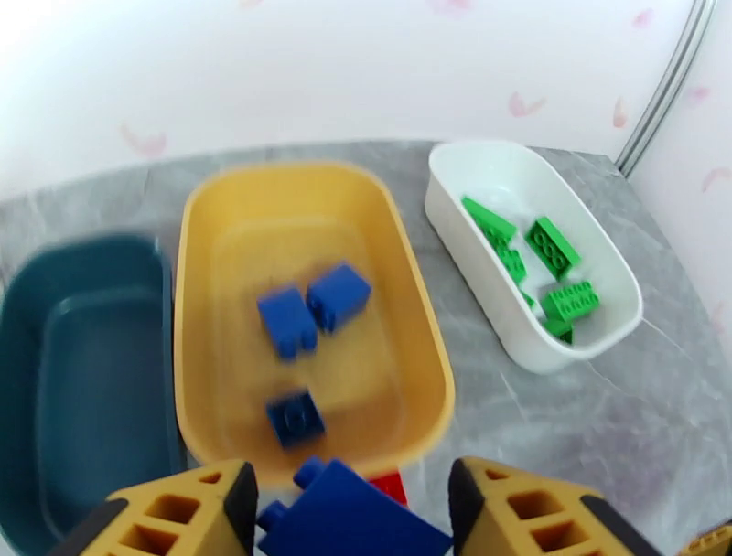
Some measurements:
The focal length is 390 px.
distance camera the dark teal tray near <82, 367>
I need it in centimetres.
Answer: It's about 24.6 centimetres away.
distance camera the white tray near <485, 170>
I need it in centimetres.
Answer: It's about 40.1 centimetres away.
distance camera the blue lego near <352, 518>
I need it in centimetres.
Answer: It's about 7.5 centimetres away.
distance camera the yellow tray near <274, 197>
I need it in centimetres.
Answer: It's about 32.7 centimetres away.
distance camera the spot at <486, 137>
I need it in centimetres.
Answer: It's about 48.8 centimetres away.
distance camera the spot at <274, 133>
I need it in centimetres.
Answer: It's about 41.1 centimetres away.
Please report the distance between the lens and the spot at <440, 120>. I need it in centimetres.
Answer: The spot at <440, 120> sits about 44.9 centimetres away.
